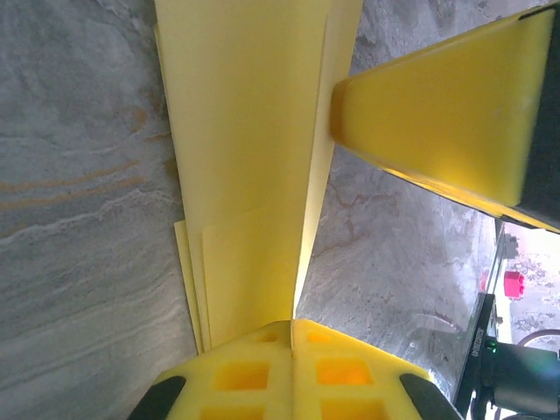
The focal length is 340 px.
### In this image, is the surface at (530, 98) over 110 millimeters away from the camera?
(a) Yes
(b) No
(b)

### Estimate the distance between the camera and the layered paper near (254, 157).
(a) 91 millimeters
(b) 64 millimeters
(a)

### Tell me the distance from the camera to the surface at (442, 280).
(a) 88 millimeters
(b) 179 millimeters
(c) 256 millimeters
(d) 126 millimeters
(c)

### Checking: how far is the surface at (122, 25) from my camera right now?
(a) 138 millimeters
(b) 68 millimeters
(b)

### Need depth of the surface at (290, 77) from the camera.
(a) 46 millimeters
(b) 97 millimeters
(b)

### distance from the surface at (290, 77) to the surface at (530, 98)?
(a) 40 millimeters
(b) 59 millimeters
(b)

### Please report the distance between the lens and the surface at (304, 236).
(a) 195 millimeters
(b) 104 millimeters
(b)

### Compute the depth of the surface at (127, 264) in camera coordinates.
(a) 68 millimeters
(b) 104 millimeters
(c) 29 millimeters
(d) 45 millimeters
(a)

